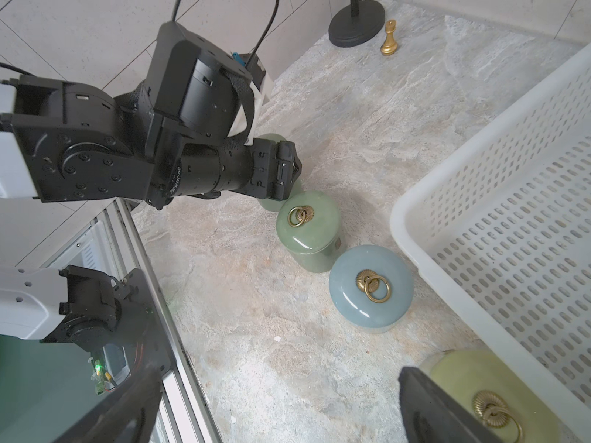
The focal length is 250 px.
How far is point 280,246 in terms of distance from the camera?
402 mm

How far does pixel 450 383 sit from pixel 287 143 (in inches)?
11.33

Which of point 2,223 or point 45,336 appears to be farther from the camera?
point 2,223

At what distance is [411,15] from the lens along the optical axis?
0.535 m

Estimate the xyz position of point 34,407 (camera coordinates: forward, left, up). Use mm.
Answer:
(402, 472, -312)

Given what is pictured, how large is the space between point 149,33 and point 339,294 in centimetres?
53.6

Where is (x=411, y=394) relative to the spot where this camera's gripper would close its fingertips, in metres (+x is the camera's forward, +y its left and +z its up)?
(-0.003, -0.047, -0.003)

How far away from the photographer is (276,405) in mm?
309

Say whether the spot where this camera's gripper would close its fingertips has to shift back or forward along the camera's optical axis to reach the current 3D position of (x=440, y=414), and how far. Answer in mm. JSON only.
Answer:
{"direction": "back", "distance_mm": 18}

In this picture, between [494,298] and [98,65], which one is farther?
[98,65]

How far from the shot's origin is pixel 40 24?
0.366 meters

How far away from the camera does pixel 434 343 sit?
293 millimetres

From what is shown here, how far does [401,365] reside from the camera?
0.960 feet

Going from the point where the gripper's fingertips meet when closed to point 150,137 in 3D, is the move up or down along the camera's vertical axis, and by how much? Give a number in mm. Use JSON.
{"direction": "up", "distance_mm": 119}

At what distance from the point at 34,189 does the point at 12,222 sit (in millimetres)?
514

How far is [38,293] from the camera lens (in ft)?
0.873

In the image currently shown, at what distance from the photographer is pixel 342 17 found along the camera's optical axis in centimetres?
57.4

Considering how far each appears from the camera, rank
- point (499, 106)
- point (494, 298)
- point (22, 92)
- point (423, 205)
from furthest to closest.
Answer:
point (499, 106)
point (494, 298)
point (423, 205)
point (22, 92)

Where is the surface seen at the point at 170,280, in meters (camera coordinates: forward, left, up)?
(0.438, 0.232, -0.102)

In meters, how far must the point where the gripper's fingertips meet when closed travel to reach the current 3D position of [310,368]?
0.257

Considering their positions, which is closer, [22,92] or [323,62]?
[22,92]

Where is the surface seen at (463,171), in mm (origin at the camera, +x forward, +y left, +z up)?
(271, -172, 47)

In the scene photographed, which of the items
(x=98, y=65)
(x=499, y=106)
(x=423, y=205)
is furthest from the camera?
(x=98, y=65)

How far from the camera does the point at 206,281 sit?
0.415 metres

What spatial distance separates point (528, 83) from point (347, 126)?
0.258 m

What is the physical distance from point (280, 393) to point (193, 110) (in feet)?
1.050

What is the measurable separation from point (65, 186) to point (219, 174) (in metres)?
0.140
